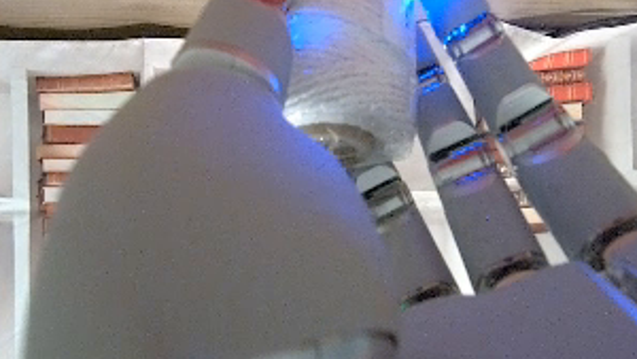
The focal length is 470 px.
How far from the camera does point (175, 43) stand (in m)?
0.562

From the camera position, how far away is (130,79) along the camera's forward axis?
0.567 meters

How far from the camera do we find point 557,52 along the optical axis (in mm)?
550

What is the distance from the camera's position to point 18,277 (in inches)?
22.92

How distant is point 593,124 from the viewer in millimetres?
574

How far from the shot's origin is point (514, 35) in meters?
0.527

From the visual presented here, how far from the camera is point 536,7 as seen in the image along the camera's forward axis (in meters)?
0.501
